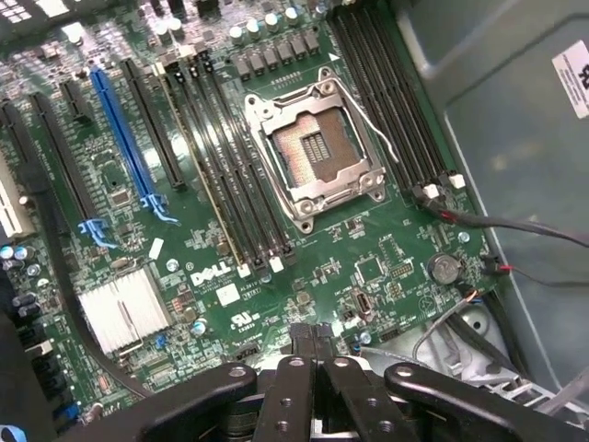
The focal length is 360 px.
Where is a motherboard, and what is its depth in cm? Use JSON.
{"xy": [215, 165], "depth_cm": 24.5}
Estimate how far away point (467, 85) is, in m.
0.22
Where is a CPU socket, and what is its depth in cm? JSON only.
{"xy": [314, 143], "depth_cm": 25.2}
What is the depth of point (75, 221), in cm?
23.7
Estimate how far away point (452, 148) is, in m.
0.26
